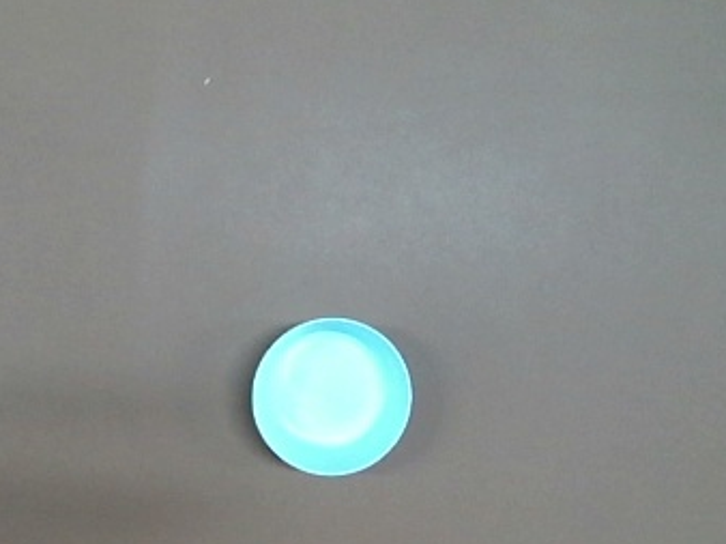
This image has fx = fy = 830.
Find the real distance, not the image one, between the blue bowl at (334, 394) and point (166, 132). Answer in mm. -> 244mm.
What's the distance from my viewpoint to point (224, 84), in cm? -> 65.4cm.
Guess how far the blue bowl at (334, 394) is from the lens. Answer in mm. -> 660mm.
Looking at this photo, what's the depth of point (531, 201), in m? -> 0.686m.
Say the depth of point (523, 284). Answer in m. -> 0.686m.
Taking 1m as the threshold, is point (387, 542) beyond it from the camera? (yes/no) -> No.
